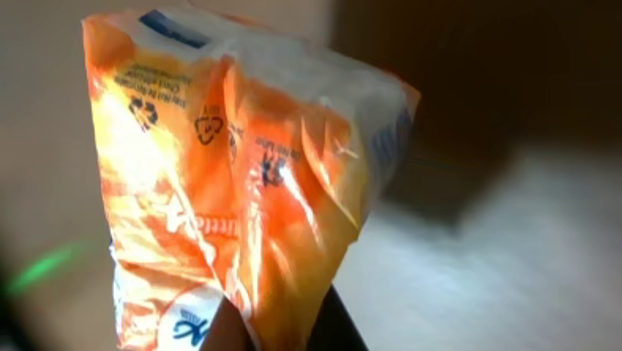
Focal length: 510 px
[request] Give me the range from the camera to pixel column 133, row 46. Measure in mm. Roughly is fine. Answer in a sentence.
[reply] Pixel column 133, row 46 appears at a camera distance of 84 millimetres.
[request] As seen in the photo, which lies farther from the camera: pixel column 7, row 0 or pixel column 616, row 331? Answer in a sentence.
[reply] Of pixel column 7, row 0 and pixel column 616, row 331, the one with the larger depth is pixel column 7, row 0.
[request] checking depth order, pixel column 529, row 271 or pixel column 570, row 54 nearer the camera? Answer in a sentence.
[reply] From the camera's viewpoint, the closer of pixel column 529, row 271 and pixel column 570, row 54 is pixel column 570, row 54.
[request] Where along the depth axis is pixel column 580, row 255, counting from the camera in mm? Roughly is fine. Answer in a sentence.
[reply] Pixel column 580, row 255 sits 105 millimetres from the camera.
